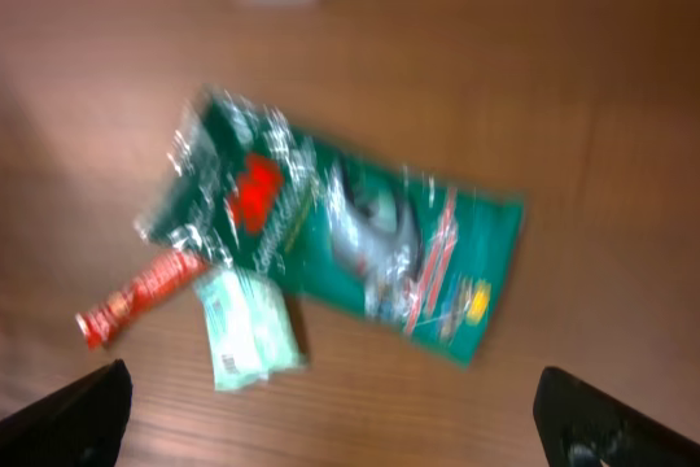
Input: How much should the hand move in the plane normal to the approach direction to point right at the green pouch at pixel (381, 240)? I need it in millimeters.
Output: It's 38 millimeters to the right and 80 millimeters down in the gripper's frame.
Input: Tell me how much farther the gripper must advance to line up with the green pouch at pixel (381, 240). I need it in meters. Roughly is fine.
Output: About 0.24 meters along the axis.
